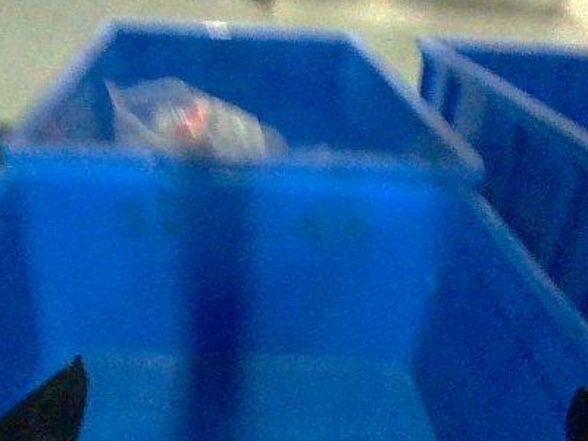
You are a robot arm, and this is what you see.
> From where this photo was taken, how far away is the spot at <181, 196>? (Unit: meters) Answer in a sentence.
The spot at <181, 196> appears at a camera distance of 0.40 meters.
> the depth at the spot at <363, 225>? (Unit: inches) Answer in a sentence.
The spot at <363, 225> is at a depth of 17 inches.
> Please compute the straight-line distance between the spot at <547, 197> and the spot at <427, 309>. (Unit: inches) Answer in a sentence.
Taking depth into account, the spot at <547, 197> and the spot at <427, 309> are 7 inches apart.
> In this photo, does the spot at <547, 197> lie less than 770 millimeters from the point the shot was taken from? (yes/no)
yes
